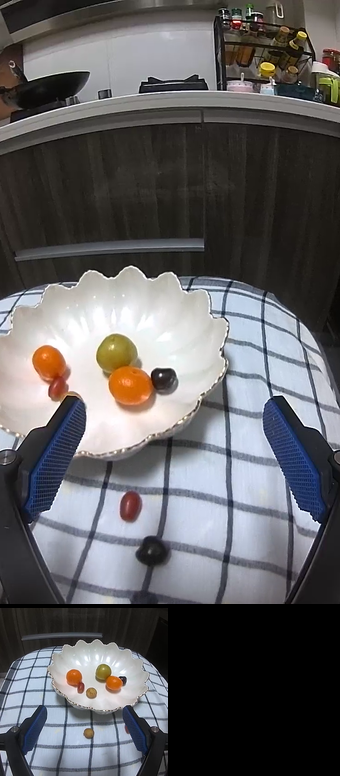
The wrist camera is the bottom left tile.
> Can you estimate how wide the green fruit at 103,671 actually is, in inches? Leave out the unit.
1.8
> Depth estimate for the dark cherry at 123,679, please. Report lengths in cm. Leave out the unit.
32.0
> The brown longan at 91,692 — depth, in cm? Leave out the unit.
28.3
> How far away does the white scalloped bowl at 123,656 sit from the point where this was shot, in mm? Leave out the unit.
375
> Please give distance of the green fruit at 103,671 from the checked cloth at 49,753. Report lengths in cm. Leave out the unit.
25.0
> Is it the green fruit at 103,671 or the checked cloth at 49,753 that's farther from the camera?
green fruit
